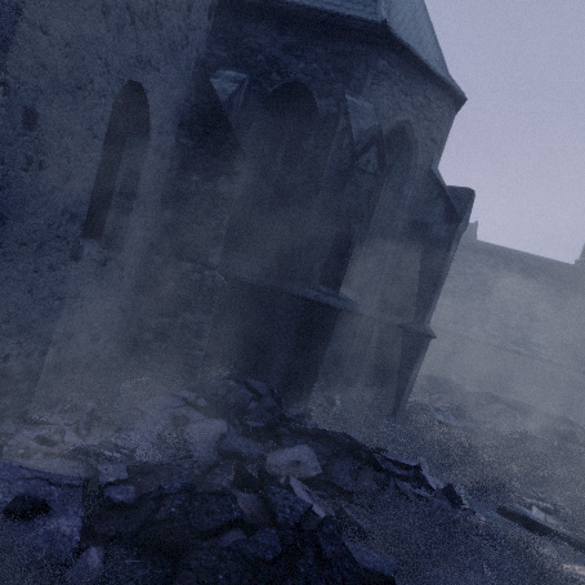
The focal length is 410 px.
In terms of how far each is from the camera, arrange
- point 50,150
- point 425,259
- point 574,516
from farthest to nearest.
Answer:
1. point 425,259
2. point 574,516
3. point 50,150

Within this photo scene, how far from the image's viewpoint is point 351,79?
878 cm

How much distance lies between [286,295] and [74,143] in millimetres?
4790

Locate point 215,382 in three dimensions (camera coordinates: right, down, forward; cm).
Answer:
(-114, 133, 587)

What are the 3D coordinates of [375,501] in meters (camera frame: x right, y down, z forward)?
(0.90, 2.31, 4.46)

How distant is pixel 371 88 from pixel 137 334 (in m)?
6.59

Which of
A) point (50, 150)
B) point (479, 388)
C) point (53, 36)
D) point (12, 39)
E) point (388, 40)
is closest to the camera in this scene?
point (12, 39)

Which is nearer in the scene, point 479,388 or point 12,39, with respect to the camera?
point 12,39

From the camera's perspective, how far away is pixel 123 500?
2723 mm

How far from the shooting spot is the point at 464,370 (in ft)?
72.8

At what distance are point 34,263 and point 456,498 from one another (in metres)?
6.01

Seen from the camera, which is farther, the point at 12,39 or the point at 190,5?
the point at 190,5

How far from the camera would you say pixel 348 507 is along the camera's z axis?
4319 mm

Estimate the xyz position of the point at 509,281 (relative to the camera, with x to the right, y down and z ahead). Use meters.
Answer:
(12.51, -0.46, 25.97)

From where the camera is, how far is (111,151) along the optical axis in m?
5.02

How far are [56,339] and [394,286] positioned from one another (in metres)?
7.47

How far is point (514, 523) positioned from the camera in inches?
241

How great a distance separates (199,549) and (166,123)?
5.34 meters

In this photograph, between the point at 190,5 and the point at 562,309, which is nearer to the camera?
the point at 190,5

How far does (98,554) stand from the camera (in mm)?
2300

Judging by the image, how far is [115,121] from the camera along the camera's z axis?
16.2ft

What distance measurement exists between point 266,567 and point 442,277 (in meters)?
8.29

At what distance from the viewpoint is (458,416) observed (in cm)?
1349
